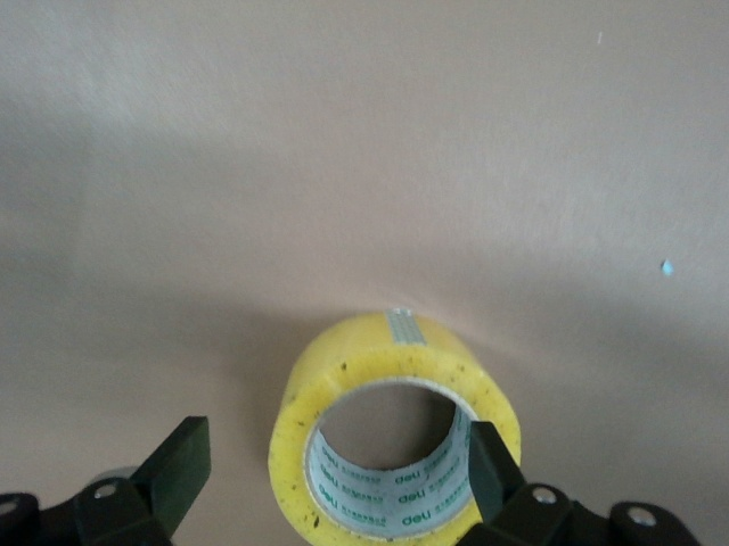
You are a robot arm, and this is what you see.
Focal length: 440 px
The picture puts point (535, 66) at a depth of 0.200 m.
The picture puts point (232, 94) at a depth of 0.197 m.
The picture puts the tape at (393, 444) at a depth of 0.235 m.
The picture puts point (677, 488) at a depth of 0.249 m.
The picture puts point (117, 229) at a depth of 0.207 m.
